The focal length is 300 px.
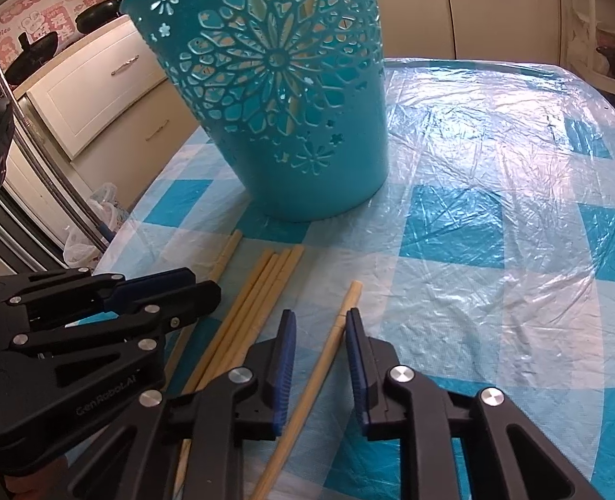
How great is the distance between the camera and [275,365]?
88mm

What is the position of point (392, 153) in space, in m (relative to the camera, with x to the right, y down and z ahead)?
(0.060, -0.069, 0.196)

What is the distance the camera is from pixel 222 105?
0.117m

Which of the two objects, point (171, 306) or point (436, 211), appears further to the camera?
point (436, 211)

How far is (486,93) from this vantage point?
0.697ft

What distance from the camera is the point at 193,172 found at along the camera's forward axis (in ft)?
0.871

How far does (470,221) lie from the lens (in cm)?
14.2

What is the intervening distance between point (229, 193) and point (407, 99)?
0.180 meters

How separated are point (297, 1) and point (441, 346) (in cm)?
14.9

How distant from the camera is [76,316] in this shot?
116 mm

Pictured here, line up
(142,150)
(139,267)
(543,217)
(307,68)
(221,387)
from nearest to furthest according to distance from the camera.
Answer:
1. (221,387)
2. (307,68)
3. (543,217)
4. (139,267)
5. (142,150)

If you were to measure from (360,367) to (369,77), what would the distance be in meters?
0.124

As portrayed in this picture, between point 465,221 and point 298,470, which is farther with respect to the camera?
point 465,221

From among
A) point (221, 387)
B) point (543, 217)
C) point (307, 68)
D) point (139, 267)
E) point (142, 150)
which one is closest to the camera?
point (221, 387)

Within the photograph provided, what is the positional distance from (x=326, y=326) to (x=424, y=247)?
0.210ft

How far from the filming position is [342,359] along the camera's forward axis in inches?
4.74

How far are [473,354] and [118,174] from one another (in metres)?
1.242

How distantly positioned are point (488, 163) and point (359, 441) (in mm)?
180

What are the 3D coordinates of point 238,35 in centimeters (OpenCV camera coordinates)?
(-2.7, -8.1, 8.7)

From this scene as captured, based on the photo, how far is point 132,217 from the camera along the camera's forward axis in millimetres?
254

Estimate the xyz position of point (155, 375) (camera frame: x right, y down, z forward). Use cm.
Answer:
(-5.6, 4.6, 9.0)

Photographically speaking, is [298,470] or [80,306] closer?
[298,470]

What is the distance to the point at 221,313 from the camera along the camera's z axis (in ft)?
0.514
